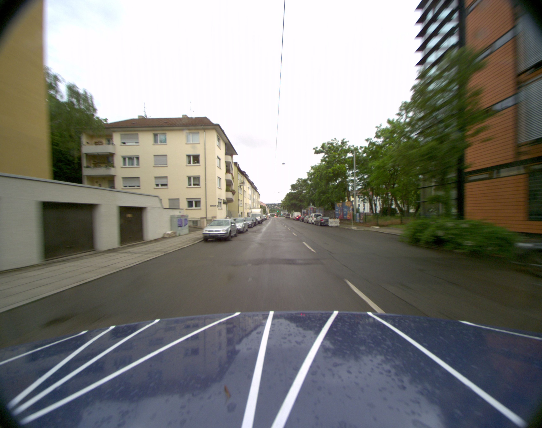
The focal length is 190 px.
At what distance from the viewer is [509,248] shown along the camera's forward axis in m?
6.81

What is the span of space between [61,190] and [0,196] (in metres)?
1.60

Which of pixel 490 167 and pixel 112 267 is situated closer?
pixel 112 267

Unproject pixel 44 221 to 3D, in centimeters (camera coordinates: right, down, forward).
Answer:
(-786, 19, 657)

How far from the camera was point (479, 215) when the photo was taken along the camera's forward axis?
414 inches

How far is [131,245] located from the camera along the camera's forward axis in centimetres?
1047

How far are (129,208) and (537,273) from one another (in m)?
15.0

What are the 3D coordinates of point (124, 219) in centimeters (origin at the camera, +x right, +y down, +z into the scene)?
(-777, 15, 1003)

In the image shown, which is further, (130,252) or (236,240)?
(236,240)

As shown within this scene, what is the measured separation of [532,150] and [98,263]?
18.7 meters

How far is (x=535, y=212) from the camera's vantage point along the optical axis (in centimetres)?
825

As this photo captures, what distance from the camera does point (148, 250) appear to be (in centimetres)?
952

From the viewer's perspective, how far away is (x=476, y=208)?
10.6 m

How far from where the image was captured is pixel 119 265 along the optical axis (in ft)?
22.6

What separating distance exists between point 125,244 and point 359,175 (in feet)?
114

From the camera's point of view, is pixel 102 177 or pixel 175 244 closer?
pixel 175 244

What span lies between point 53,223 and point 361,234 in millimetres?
20134

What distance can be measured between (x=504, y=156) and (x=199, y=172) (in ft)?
87.2

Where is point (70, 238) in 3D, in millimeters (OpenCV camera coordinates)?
(-7805, 882, 7371)

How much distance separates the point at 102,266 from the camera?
21.8 ft

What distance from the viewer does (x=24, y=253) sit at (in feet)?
19.1

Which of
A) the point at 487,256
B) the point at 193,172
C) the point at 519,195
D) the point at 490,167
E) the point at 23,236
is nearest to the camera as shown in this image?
the point at 23,236

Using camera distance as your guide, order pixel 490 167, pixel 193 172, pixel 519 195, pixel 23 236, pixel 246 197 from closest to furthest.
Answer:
pixel 23 236 < pixel 519 195 < pixel 490 167 < pixel 193 172 < pixel 246 197
